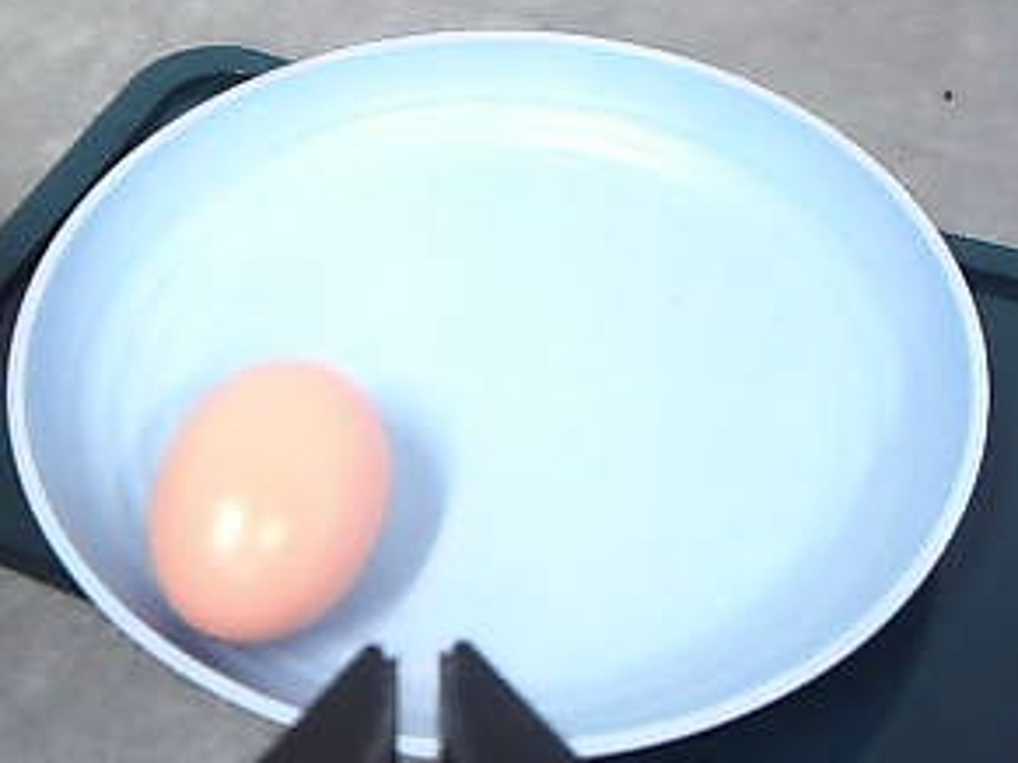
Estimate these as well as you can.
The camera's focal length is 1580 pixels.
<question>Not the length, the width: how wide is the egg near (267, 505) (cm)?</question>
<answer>4.3</answer>
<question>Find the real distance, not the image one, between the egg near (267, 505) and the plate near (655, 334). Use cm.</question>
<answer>11.2</answer>
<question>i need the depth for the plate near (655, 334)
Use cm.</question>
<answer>35.7</answer>
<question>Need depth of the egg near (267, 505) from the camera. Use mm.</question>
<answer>286</answer>
